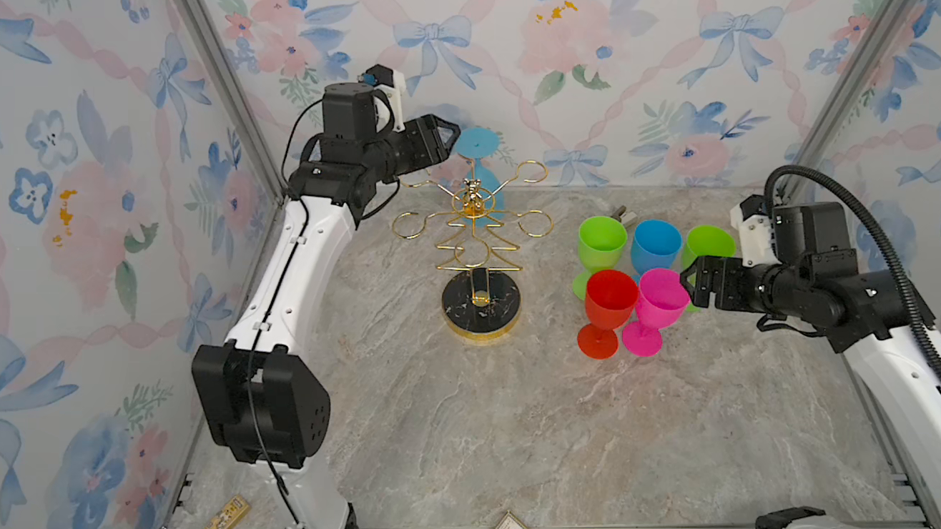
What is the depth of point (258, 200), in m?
1.201
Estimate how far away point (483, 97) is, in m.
1.082
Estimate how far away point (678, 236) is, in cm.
93.7
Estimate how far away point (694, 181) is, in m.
1.265
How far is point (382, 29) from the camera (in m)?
0.975
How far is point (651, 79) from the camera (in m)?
1.056
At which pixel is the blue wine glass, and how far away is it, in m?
(655, 244), 0.930 m
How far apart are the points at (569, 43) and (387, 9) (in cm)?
33.4
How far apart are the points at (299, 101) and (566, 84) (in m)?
0.541
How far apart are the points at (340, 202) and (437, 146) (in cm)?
19.9
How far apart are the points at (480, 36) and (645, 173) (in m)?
0.504
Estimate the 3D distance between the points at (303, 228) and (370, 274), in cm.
55.0
